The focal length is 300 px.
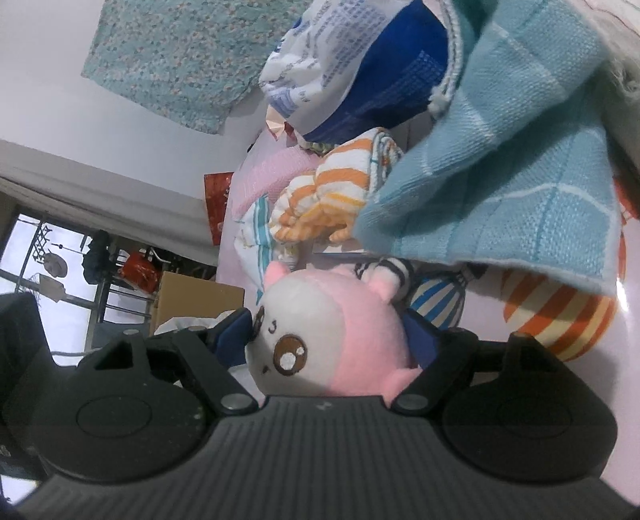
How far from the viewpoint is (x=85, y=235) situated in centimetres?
265.0

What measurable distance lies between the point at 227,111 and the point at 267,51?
0.487 meters

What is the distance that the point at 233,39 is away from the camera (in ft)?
4.327

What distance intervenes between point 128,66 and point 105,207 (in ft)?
3.040

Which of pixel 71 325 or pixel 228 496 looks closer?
pixel 228 496

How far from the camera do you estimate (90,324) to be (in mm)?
2436

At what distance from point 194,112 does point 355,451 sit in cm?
206.1

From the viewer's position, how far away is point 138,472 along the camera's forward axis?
0.106ft

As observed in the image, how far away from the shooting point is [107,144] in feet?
4.708

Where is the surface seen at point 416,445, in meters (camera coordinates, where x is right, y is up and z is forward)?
(0.017, -0.036, 0.044)

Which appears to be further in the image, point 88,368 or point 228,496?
point 88,368

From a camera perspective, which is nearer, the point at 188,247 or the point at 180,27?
the point at 180,27

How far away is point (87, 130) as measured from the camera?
137.2 centimetres

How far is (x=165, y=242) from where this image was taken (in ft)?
5.805

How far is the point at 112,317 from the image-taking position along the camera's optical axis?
2.583m

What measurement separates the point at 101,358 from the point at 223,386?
4.1cm

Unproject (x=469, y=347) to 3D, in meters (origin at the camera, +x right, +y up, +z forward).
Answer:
(0.043, -0.029, 0.078)
